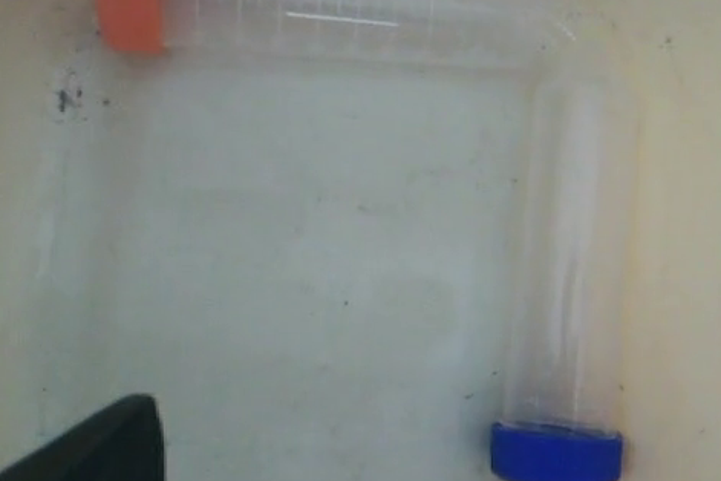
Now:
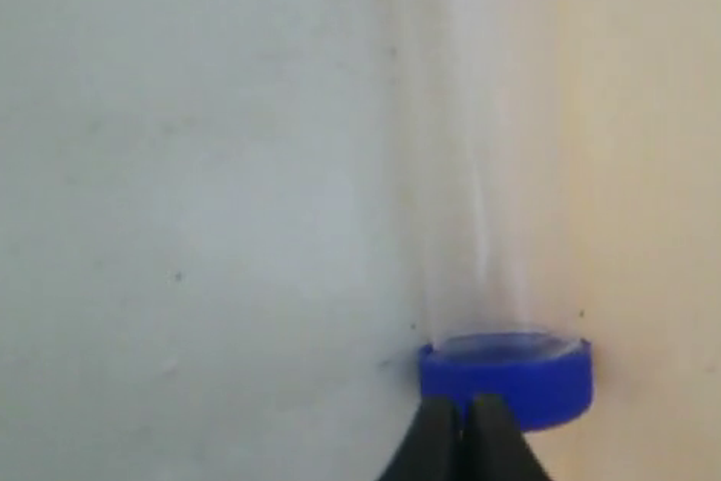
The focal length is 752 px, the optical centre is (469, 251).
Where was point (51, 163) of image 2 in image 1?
[304, 246]
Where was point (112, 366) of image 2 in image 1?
[318, 379]
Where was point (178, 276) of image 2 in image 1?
[365, 326]
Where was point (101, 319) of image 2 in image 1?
[317, 347]
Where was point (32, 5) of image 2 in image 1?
[309, 151]
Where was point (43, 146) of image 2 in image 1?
[301, 235]
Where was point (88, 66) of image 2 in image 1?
[334, 189]
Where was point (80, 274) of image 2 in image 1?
[309, 317]
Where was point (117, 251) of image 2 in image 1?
[332, 305]
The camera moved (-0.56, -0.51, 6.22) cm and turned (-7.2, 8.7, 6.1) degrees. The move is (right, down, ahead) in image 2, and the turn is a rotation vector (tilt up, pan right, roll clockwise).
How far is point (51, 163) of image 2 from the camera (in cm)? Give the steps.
Same point in image 1: (304, 246)
Lens distortion: small
Without the rotation = (304, 246) rotated by (7.2, -8.7, -6.1) degrees = (173, 173)
Parallax in x = 173 - 51 = 122 px
Pixels from centre = 173 - 469 = -296 px
Depth = (focal length * move right - pixels from centre * move ahead) / parallax = (752 * (-0.56) - (-296) * 6.22) / 122 = (-421.12 - (-1841.12)) / 122 = 1420 / 122 = 11.6 cm
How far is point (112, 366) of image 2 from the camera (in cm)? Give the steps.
Same point in image 1: (318, 379)
Lens distortion: small
Without the rotation = (318, 379) rotated by (7.2, -8.7, -6.1) degrees = (208, 308)
Parallax in x = 208 - 112 = 96 px
Pixels from centre = 208 - 469 = -261 px
Depth = (focal length * move right - pixels from centre * move ahead) / parallax = (752 * (-0.56) - (-261) * 6.22) / 96 = (-421.12 - (-1623.42)) / 96 = 1202.3 / 96 = 12.5 cm
